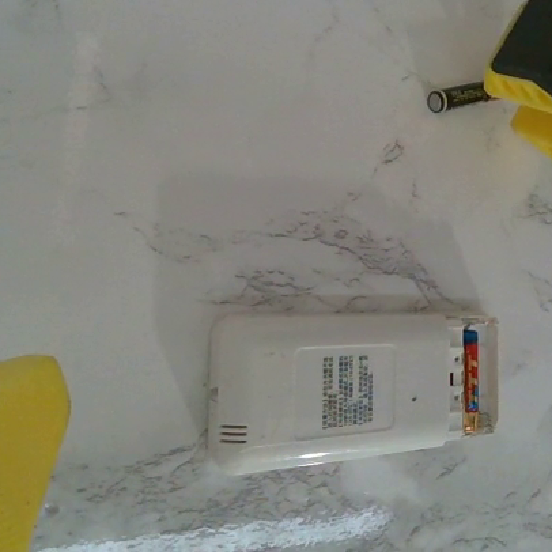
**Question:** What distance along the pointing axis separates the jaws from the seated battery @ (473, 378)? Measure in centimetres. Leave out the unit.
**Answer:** 9.6

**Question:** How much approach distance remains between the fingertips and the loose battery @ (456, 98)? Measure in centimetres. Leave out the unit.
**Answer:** 17.4

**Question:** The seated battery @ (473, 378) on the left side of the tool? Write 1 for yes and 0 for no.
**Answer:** 0

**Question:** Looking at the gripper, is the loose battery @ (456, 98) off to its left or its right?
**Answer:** right

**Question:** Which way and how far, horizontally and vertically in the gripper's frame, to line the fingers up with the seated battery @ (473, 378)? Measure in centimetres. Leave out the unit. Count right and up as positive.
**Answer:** [6.2, -9.5]

